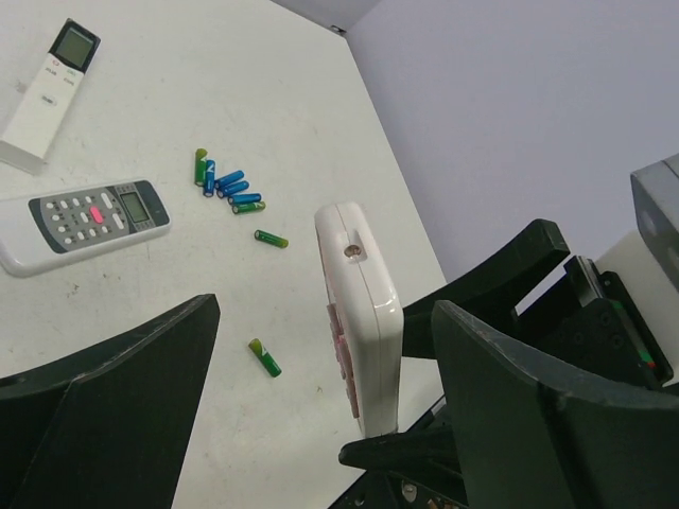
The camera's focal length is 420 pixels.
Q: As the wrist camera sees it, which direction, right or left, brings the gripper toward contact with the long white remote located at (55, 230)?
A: left
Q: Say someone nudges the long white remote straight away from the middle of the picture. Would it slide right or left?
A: left
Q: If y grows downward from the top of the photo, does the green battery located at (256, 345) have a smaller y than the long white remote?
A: no
